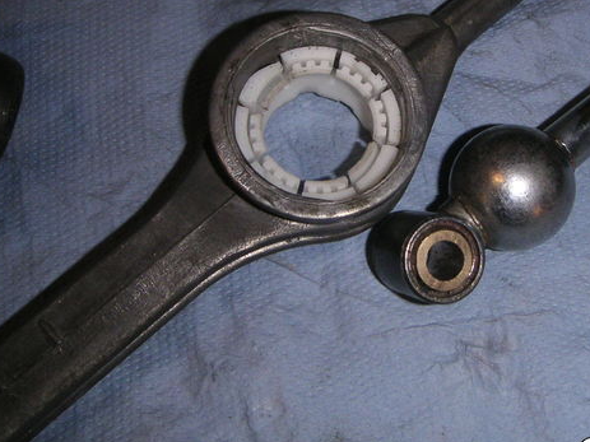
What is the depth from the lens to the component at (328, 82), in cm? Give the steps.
Opposite edges: (234, 122), (402, 122)
Physical span across the view: about 4.2 cm
Apparent span = 402 - 234 = 168 px
Focal length: about 890 px
Depth = focal length * physical span / apparent span = 890 * 4.2 / 168 = 22.2 cm
